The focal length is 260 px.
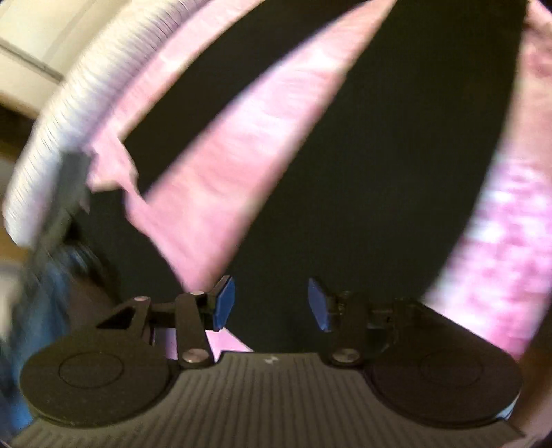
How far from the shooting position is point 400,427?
3.6 cm

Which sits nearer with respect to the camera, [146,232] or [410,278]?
[410,278]

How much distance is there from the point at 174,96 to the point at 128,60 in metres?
0.234

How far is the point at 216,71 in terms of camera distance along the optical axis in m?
0.356

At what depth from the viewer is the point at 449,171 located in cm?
18.1

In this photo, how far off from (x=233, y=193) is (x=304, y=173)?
0.086 meters

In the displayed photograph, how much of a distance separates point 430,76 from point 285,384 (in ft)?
0.974

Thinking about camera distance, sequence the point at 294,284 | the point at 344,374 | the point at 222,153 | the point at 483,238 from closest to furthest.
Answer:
1. the point at 344,374
2. the point at 483,238
3. the point at 294,284
4. the point at 222,153

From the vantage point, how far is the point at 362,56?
244 millimetres

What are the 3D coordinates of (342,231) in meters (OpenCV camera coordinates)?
(0.061, 0.004, 0.220)

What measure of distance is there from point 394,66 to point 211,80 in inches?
10.73

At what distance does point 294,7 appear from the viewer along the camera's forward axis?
1.034 feet

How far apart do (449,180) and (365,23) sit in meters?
0.245

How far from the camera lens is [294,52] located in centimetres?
29.3

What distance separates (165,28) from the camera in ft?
1.485

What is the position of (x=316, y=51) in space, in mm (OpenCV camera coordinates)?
(57, -229, 277)

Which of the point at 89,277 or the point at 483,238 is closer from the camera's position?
the point at 483,238

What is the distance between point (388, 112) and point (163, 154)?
32.0cm

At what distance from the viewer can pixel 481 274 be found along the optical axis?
15.8 cm

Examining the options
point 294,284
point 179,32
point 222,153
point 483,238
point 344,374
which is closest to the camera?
point 344,374

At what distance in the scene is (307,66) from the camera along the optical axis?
0.914 ft

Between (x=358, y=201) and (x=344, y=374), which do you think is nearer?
(x=344, y=374)

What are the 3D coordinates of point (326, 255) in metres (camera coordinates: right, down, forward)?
(0.047, 0.025, 0.222)
